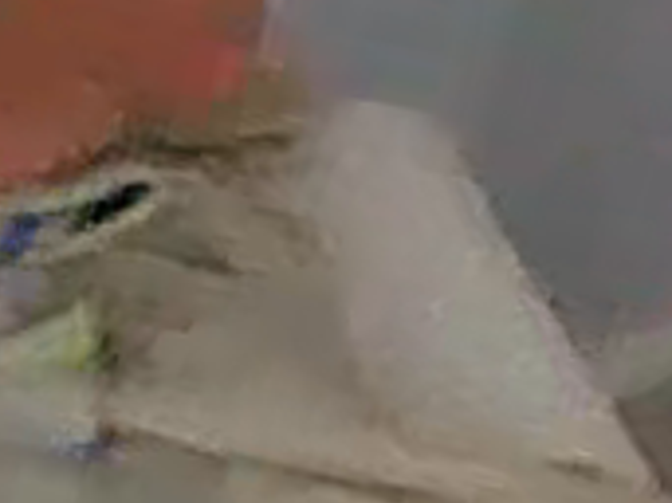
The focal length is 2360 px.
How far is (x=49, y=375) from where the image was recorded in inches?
19.41

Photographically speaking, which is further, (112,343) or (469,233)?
(469,233)

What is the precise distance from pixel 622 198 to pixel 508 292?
25.9 cm

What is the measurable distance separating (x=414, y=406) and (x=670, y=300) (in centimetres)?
29.3

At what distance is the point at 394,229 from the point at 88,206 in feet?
0.247

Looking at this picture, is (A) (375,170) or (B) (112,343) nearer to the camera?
(B) (112,343)

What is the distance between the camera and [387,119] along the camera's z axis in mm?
550

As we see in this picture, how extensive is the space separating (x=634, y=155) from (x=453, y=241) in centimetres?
26.5

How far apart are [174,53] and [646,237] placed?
31.7 centimetres

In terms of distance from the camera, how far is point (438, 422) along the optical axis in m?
0.537

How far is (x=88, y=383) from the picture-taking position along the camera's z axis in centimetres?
49.0

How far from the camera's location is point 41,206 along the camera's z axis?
1.674 feet

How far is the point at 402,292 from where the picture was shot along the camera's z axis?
1.777 feet

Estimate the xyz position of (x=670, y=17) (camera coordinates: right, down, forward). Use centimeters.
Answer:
(11.4, -8.0, 80.2)

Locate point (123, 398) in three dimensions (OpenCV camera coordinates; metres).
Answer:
(-0.044, 0.030, 0.488)

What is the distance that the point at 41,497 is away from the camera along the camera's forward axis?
489 millimetres

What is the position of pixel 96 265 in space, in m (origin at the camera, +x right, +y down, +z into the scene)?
(-0.051, 0.003, 0.507)

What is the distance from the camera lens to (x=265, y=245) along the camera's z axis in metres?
0.531

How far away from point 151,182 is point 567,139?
0.990 feet

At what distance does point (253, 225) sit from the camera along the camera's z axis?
1.740ft
